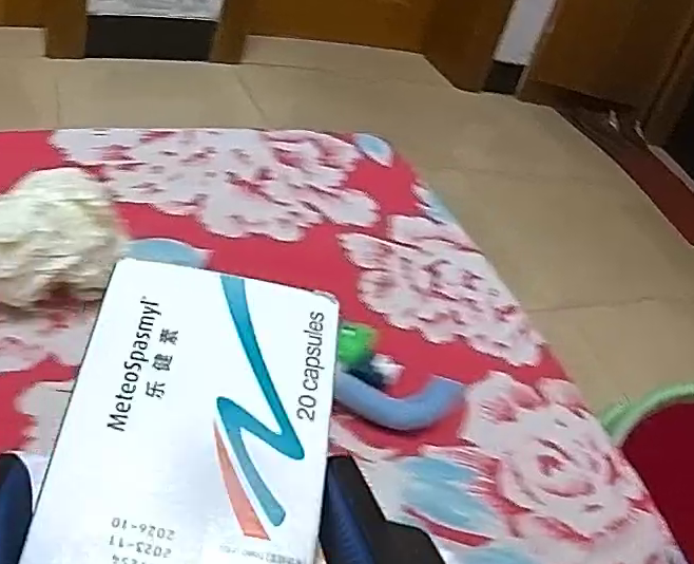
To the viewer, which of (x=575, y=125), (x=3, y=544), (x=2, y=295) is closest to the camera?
(x=3, y=544)

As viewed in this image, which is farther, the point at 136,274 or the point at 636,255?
the point at 636,255

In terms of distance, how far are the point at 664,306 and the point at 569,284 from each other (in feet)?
1.149

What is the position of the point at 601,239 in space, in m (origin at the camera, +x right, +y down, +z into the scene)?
(0.720, -0.119, 1.716)

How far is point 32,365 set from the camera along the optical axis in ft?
0.734

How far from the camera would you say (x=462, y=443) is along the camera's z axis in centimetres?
27.0

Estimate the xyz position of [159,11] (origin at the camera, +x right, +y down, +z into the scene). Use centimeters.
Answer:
(-46.2, -72.2, 155.8)

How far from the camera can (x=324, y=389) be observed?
12.5 cm

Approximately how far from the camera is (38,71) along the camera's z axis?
1422 mm

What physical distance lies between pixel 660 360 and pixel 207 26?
1424 mm

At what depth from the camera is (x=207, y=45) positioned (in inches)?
66.08

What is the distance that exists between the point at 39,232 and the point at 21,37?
1647 mm

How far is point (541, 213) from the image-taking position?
169.2 centimetres

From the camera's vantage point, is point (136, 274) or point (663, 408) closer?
point (136, 274)

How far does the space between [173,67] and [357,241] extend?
1.462 m

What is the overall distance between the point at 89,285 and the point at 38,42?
1.609 m

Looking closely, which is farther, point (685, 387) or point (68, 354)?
point (685, 387)

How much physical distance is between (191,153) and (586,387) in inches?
42.58

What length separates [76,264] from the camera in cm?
23.0

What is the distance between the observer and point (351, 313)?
12.03 inches

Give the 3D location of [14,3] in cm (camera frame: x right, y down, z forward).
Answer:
(-88.0, -79.6, 151.3)

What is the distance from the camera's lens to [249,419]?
116mm

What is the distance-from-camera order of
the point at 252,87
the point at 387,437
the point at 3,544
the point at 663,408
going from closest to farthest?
1. the point at 3,544
2. the point at 387,437
3. the point at 663,408
4. the point at 252,87
